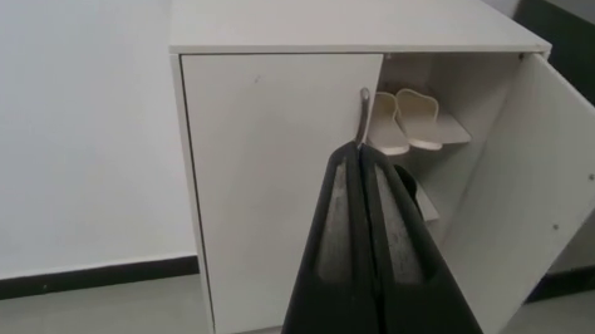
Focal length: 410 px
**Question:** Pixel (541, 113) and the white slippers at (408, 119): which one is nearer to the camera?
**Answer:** pixel (541, 113)

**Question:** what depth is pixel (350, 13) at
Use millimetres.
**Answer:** 476 millimetres

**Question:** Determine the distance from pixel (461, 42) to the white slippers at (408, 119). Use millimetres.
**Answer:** 187 millimetres

